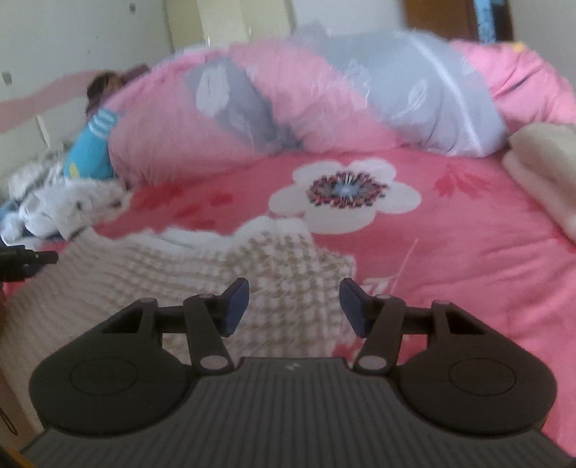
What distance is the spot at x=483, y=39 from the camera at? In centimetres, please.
It's roughly 156.9 cm from the lens.
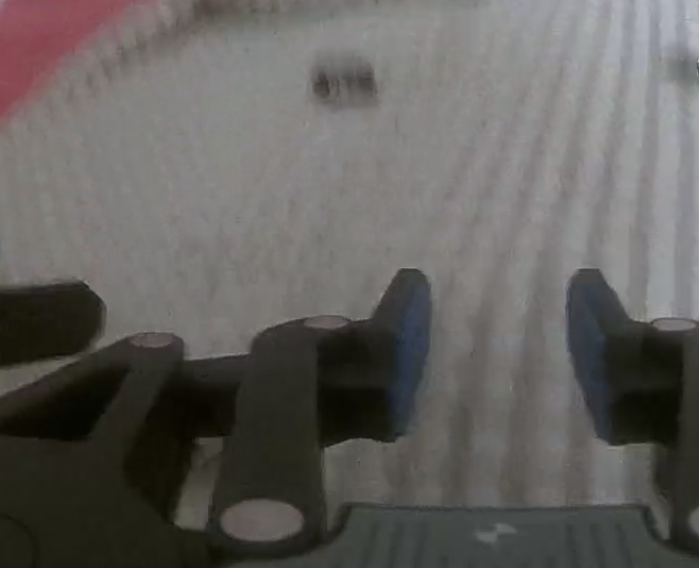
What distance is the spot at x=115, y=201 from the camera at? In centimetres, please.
It's roughly 30.0 cm from the lens.
